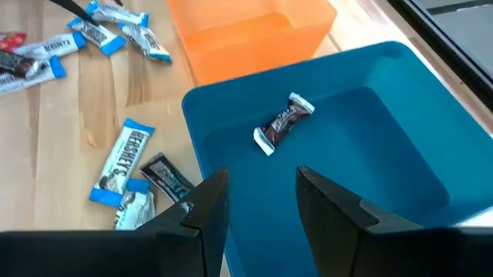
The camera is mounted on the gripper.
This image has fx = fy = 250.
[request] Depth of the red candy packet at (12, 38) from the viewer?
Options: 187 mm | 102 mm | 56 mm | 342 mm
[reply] 342 mm
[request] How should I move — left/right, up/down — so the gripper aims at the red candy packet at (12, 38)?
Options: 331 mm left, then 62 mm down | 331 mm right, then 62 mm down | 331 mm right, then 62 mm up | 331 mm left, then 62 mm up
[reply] 331 mm left, then 62 mm up
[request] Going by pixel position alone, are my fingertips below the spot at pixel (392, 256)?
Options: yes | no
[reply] no
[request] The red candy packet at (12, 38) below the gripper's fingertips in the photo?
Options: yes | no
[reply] no
